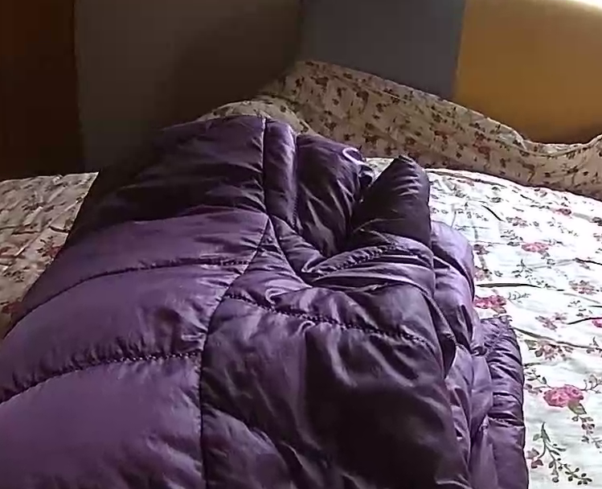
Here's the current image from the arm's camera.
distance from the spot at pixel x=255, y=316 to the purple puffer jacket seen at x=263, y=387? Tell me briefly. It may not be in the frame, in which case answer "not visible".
Looks like 1.2 inches.

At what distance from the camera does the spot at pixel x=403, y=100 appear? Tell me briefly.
That's 42.2 inches.

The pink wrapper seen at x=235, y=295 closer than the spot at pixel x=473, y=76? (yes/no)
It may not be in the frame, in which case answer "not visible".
not visible

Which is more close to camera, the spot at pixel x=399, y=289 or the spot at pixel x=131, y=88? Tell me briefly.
It looks like the spot at pixel x=399, y=289 is nearer.

